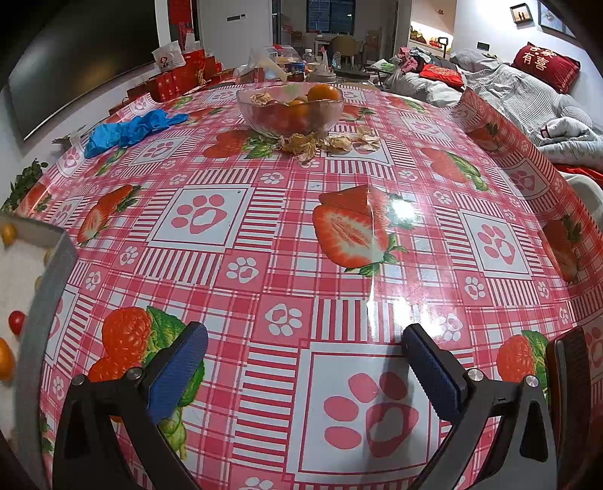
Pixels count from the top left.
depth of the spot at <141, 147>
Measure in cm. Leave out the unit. 26.2
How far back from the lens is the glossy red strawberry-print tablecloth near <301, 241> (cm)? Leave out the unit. 15.1
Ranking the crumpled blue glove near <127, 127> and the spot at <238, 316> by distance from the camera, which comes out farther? crumpled blue glove near <127, 127>
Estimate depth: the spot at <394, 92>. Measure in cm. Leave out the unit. 175.4
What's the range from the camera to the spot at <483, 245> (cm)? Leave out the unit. 15.2
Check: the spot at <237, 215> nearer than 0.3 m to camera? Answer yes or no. yes
